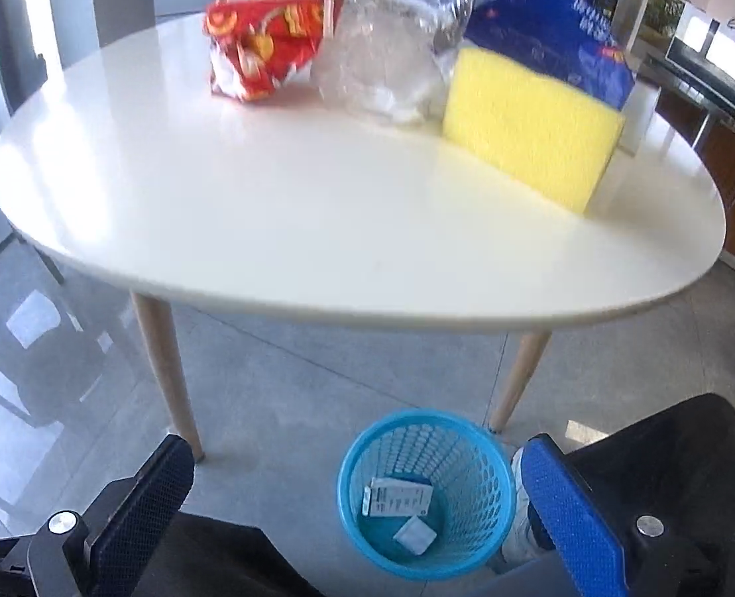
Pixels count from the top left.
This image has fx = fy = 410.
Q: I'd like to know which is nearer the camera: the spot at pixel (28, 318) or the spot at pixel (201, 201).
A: The spot at pixel (201, 201).
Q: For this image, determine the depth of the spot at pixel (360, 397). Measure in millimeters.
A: 835 mm.
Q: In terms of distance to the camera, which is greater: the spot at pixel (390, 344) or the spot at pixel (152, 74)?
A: The spot at pixel (390, 344).
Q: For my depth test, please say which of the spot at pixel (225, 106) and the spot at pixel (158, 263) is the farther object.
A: The spot at pixel (225, 106).
